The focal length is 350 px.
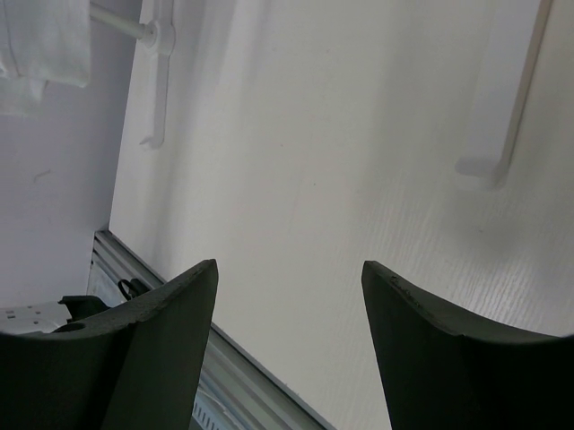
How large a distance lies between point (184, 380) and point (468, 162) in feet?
0.763

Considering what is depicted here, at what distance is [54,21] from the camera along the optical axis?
0.347 metres

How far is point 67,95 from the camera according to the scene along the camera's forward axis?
645mm

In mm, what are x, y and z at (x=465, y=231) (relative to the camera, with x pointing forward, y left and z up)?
(268, -133, -11)

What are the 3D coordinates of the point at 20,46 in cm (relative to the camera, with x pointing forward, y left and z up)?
(34.1, 26.6, 16.9)

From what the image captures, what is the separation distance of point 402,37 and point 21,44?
0.364 metres

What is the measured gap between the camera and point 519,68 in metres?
0.229

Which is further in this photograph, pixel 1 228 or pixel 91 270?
pixel 91 270

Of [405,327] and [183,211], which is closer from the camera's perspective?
[405,327]

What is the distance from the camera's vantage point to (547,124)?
233 mm

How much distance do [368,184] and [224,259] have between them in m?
0.237

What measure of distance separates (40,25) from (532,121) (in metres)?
0.443

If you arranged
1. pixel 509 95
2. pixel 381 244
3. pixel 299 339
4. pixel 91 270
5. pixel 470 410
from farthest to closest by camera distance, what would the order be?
pixel 91 270, pixel 299 339, pixel 381 244, pixel 509 95, pixel 470 410

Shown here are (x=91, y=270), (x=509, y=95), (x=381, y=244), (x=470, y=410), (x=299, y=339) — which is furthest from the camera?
(x=91, y=270)

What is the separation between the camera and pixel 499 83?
0.238m

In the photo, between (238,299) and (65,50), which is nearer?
(65,50)

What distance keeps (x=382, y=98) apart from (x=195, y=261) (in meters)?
0.353

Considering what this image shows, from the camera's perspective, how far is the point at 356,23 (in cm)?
33.8

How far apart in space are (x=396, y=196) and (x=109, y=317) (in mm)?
266

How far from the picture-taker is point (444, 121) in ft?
0.919

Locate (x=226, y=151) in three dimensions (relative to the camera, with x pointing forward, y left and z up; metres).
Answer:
(0.474, 0.087, 0.089)

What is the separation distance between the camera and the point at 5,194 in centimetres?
63.0

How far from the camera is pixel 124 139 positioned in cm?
70.1
